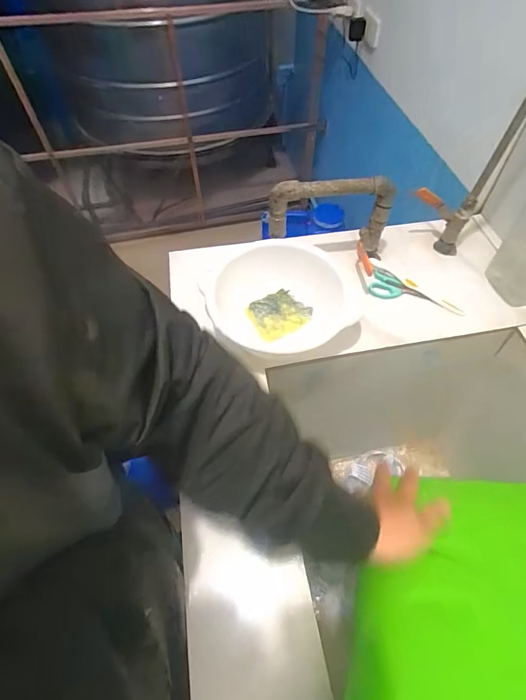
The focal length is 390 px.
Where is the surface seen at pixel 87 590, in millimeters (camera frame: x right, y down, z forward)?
(-121, 165, 292)

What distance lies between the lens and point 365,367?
0.62 metres

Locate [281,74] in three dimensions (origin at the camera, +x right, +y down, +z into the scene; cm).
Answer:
(10.0, -145.5, 189.4)

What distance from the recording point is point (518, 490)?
439mm

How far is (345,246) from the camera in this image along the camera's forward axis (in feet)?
2.28

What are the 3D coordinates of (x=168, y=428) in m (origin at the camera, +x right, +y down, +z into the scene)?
(-0.074, 0.060, 0.319)

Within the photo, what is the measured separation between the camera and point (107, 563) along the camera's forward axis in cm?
31.2

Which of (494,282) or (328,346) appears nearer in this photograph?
(328,346)

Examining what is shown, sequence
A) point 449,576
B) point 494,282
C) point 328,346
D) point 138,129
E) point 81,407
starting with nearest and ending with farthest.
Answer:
1. point 81,407
2. point 449,576
3. point 328,346
4. point 494,282
5. point 138,129

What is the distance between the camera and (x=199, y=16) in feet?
4.04

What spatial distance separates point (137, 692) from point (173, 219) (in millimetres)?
1950

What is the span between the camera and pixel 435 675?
306mm

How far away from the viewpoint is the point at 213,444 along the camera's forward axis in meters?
0.31

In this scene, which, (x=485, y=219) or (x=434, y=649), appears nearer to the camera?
(x=434, y=649)

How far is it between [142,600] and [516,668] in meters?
0.28

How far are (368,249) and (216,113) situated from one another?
124.1cm

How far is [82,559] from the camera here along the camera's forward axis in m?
0.29

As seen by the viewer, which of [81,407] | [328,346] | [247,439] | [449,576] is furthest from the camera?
[328,346]

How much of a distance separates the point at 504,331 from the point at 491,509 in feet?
1.06

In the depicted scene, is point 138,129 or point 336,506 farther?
point 138,129

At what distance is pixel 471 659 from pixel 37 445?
0.34 m

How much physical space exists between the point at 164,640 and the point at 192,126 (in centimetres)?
165.9

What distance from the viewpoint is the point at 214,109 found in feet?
4.93
